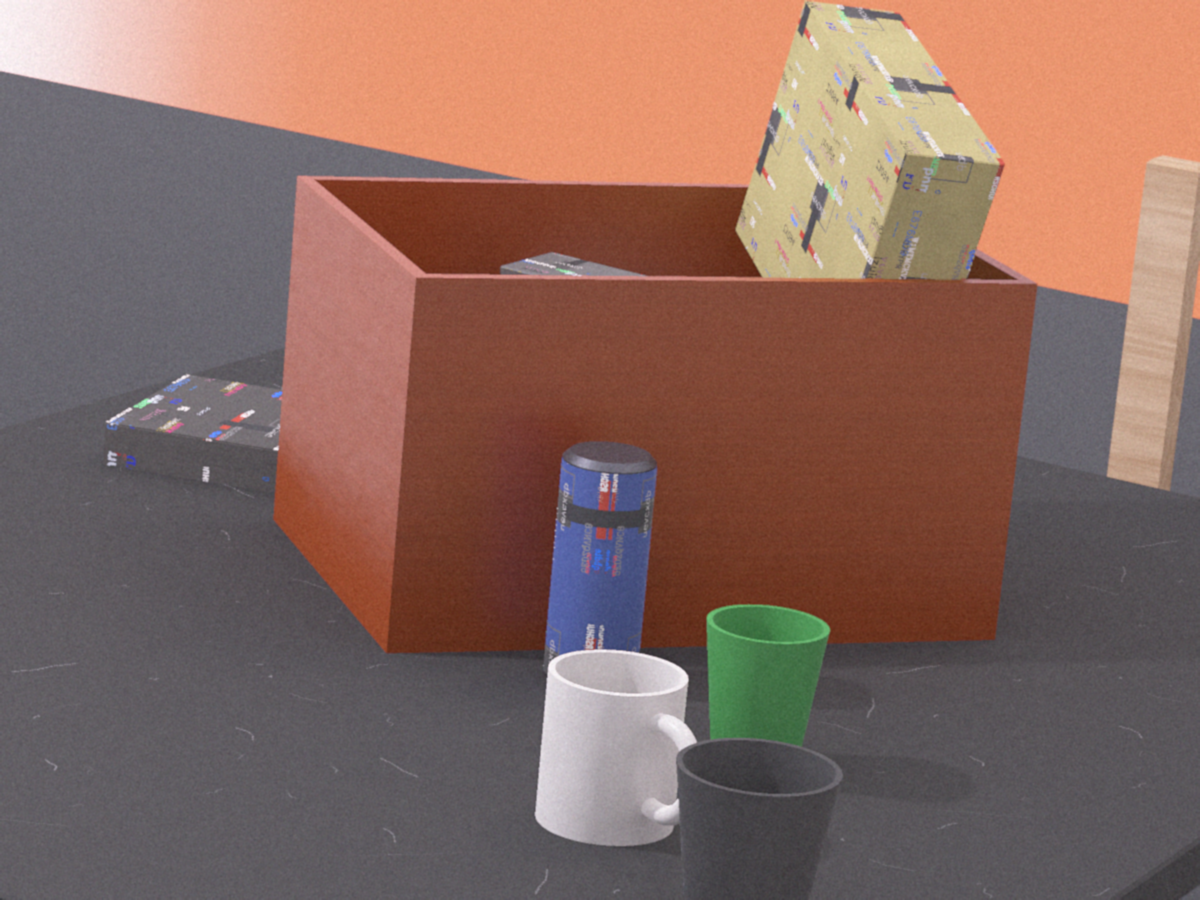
What is the depth value of the box at (867, 158)? Report lengths in metres. 2.36
What's the distance from my viewpoint to the can at (600, 549)? Report lengths in metres. 2.24
Which one is less deep in the scene, the mug at (612, 747) or the spot at pixel (774, 124)? mug at (612, 747)
How big is the depth gap between the spot at pixel (272, 376) and the spot at pixel (145, 887)? Report lengths in metres. 0.95
Check if the spot at pixel (829, 67) is closer to camera than the spot at pixel (560, 733). Yes or no? no
Let me know the depth of the cup at (763, 671). Report lengths in metres. 2.13
how much further back is the spot at pixel (1159, 283) compared to the spot at pixel (426, 733)
Report lengths in metres. 1.61
